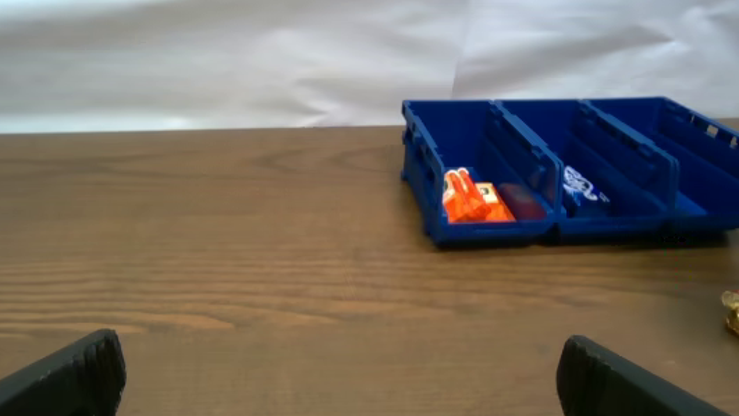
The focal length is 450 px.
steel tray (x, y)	Not in view
